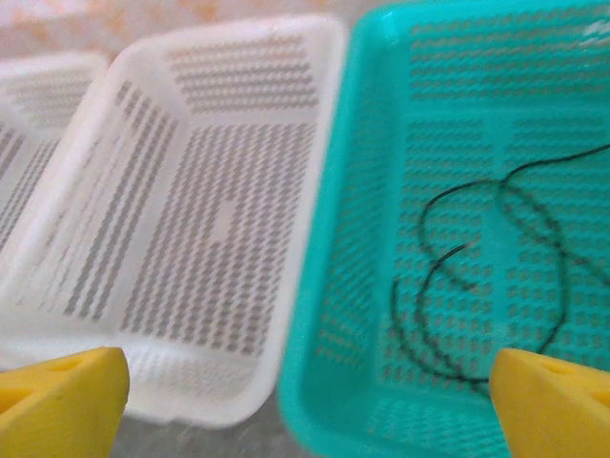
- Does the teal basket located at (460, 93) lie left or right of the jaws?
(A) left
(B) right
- B
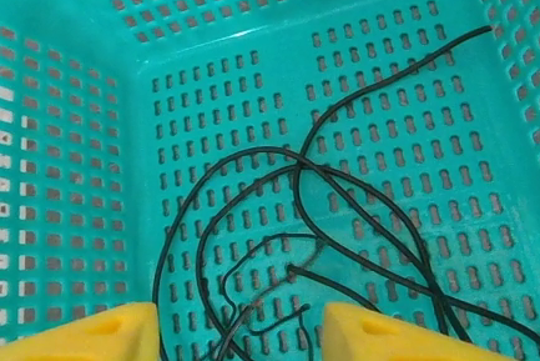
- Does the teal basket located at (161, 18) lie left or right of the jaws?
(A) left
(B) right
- A
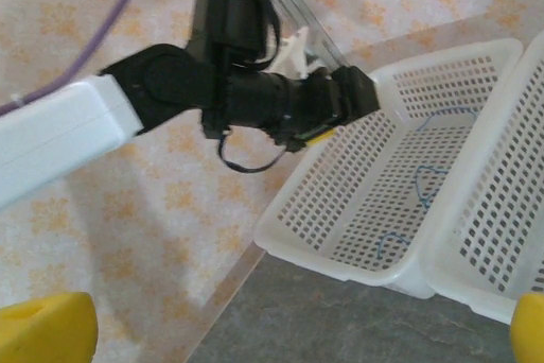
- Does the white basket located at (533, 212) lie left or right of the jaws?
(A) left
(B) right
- B
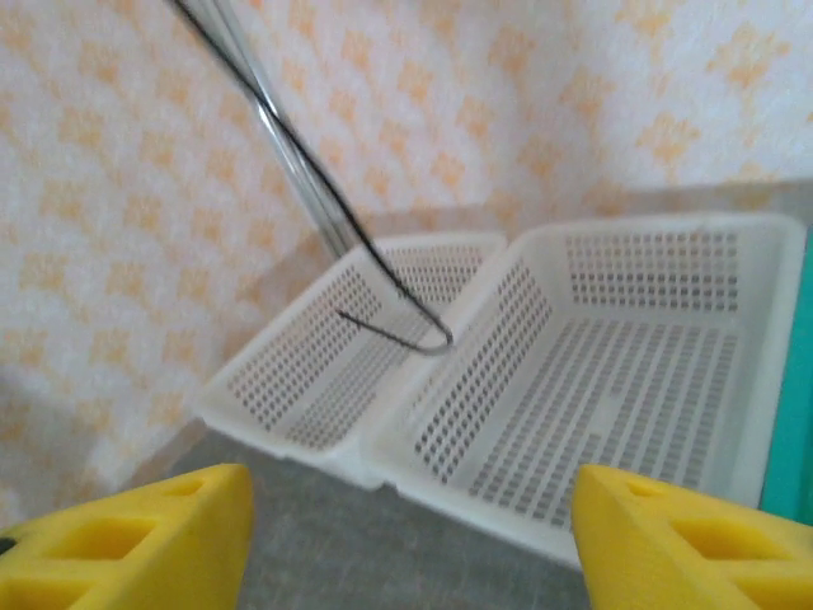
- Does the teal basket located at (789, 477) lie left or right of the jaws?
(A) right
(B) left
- A
